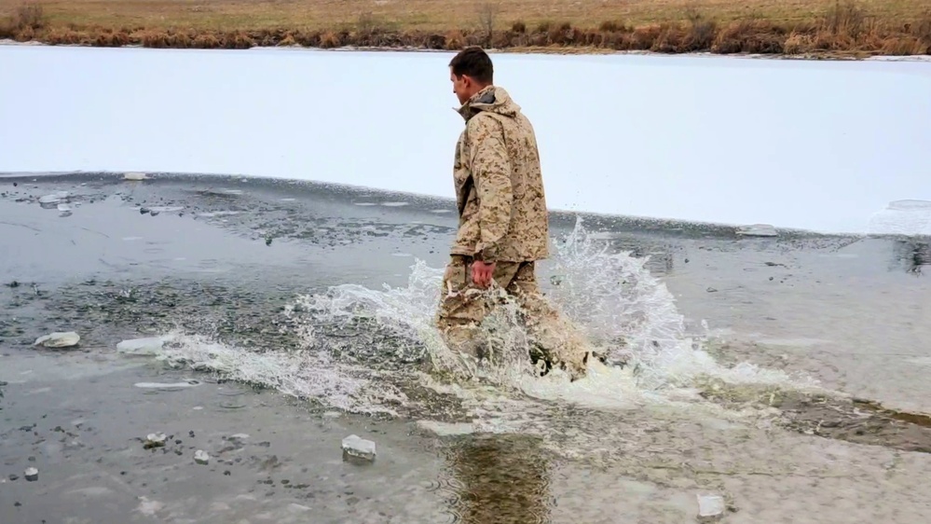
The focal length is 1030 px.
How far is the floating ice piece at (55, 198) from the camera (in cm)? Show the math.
Edges: (38, 202), (69, 193)
Real size ≈ 33.5 cm
Size in the image = sqrt((69 - 38)^2 + (202 - 193)^2) = 32 px
Depth = focal length * real size / size in the image = 1030 * 33.5 / 32 = 1078.3 cm
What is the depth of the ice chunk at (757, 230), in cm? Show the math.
Edges: (735, 230), (777, 230)
Real size ≈ 37.3 cm
Size in the image = 777 - 735 = 42 px
Depth = focal length * real size / size in the image = 1030 * 37.3 / 42 = 914.7 cm
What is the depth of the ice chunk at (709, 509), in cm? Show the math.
Edges: (698, 508), (725, 508)
Real size ≈ 10.0 cm
Size in the image = 725 - 698 = 27 px
Depth = focal length * real size / size in the image = 1030 * 10.0 / 27 = 381.5 cm
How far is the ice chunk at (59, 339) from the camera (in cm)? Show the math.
Edges: (34, 341), (80, 339)
Real size ≈ 25.9 cm
Size in the image = sqrt((80 - 34)^2 + (341 - 339)^2) = 46 px
Depth = focal length * real size / size in the image = 1030 * 25.9 / 46 = 579.9 cm
